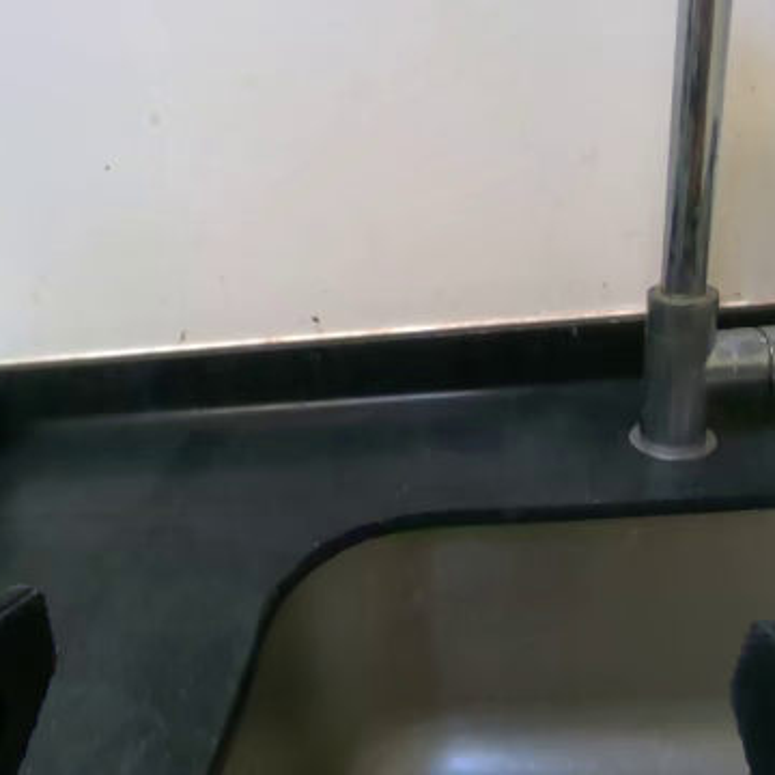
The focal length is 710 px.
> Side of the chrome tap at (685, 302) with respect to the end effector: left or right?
For the chrome tap at (685, 302), it's right.
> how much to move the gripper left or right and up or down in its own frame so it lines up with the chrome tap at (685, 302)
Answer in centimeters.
Shift 15 cm right and 6 cm down.
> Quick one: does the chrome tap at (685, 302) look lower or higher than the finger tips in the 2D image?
The chrome tap at (685, 302) is higher in the 2D image.
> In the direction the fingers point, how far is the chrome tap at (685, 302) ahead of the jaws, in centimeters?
Around 29 cm forward.
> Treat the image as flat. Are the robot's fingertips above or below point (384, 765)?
In the image, the robot's fingertips are above point (384, 765).
